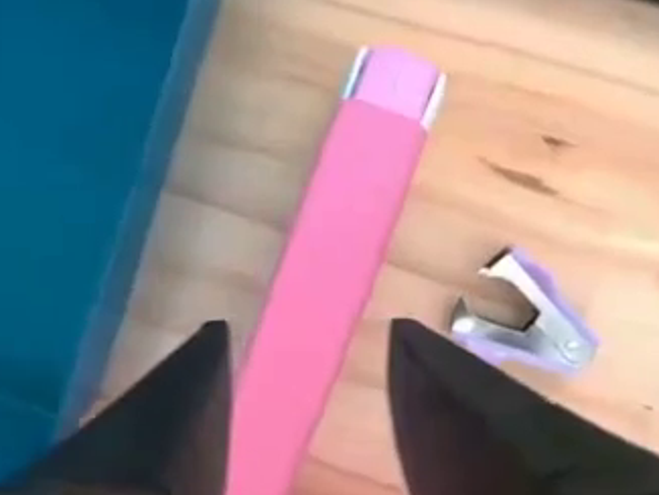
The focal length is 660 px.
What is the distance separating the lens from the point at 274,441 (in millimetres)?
235

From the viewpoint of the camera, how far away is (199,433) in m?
0.069

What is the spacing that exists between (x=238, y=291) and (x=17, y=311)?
0.098 m

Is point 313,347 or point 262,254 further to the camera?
point 262,254

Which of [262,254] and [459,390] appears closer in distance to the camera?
[459,390]

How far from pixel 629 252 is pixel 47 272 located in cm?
24.3

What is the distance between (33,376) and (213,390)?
0.231 metres

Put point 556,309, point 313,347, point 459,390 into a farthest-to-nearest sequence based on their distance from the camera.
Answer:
point 556,309 > point 313,347 > point 459,390

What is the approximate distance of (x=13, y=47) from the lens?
0.895ft

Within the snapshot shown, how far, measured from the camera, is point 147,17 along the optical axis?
27.6 centimetres

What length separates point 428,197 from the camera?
0.279m

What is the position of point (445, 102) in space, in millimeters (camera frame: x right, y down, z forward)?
(47, -60, 278)

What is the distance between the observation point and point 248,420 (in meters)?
0.233

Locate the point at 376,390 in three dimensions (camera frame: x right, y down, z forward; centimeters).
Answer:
(1.8, 5.9, 27.9)

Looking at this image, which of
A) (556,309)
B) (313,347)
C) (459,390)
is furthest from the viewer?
(556,309)

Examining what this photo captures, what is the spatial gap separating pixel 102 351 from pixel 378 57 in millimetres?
153

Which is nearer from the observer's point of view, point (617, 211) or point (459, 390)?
point (459, 390)

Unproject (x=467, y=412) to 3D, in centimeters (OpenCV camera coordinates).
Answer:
(1.5, 1.9, 7.8)

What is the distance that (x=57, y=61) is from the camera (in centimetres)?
27.4

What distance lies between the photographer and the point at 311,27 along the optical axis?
0.276 metres

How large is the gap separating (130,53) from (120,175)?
0.053 m

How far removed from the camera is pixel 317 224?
0.234 meters

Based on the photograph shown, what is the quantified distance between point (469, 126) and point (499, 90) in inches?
0.76
